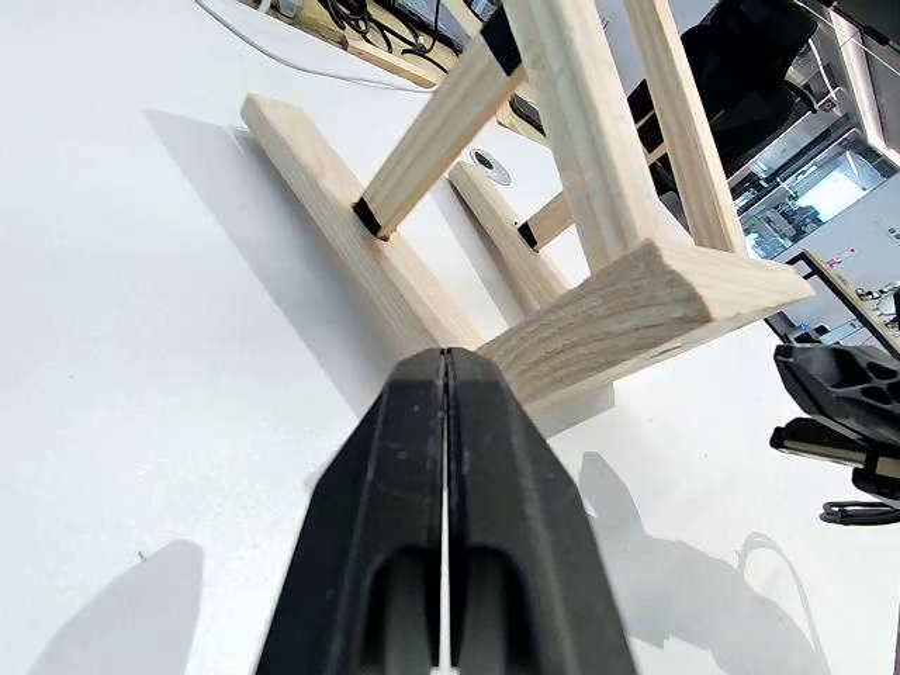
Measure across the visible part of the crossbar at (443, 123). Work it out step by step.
Real size ≈ 3.0 cm
Edge pixels: (422, 108), (470, 144)
Size in the image = √((470 - 422)² + (144 - 108)²) = 60 px
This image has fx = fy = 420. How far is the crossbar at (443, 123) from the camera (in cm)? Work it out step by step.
Distance = focal length × real size / size in the image = 420 × 3.0 / 60 = 21.0 cm
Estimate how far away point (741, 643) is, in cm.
26.2
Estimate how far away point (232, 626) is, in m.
0.131
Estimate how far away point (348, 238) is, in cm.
23.0
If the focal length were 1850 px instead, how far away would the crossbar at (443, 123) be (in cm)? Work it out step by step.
Distance = focal length × real size / size in the image = 1850 × 3.0 / 60 = 92.5 cm
